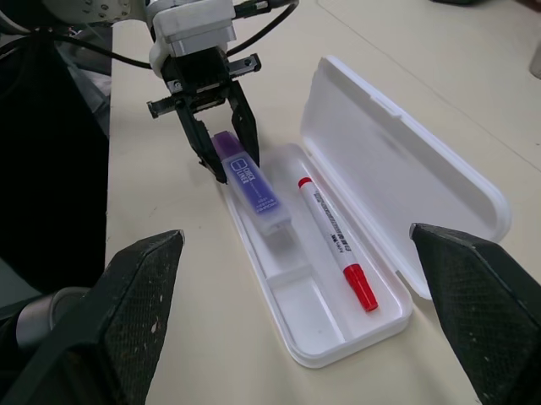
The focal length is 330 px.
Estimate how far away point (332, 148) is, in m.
0.29
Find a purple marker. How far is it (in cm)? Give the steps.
Position in the image: (253, 191)
Endpoints: (234, 190), (261, 171)
Apparent size = √((261 − 234)² + (190 − 171)²) = 33 px
Physical size ≈ 2.6 cm
Depth = focal length × physical size ÷ apparent size = 330 × 2.6 ÷ 33 = 26.0 cm
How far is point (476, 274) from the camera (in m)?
0.07
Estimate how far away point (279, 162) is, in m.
0.33
